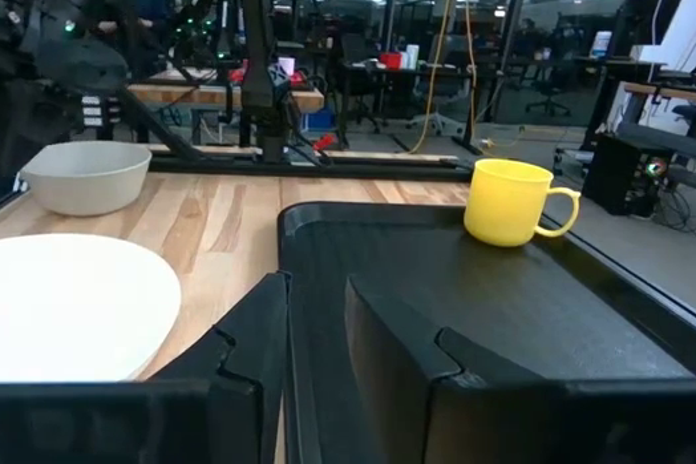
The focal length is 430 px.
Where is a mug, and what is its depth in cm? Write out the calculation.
Pixel: (512, 184)
Edges: (514, 245), (531, 166)
Size in the image = √((531 - 514)² + (245 - 166)²) = 81 px
Real size ≈ 10.0 cm
Depth = focal length · real size / size in the image = 430 · 10.0 / 81 = 53.1 cm
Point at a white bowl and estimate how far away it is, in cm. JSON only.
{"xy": [83, 176], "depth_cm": 50.4}
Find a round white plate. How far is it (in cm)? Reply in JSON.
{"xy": [41, 309], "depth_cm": 37.3}
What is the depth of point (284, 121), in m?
0.715
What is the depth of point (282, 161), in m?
0.753
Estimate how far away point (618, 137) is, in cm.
288.5
